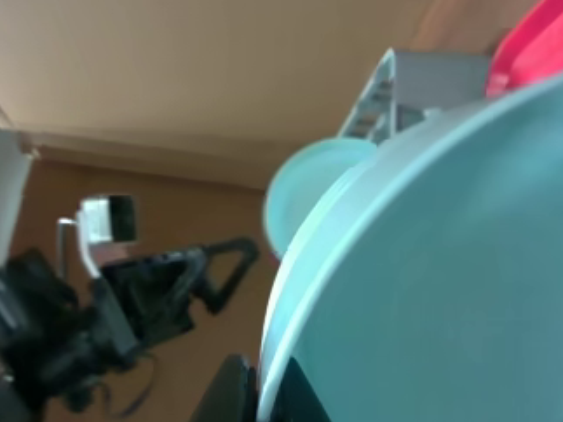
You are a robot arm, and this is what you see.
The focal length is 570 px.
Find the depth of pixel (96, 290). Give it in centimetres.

Approximately 42.4 centimeters.

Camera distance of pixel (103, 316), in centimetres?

Approximately 43.8 centimeters.

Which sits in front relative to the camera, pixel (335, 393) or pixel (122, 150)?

Pixel (335, 393).

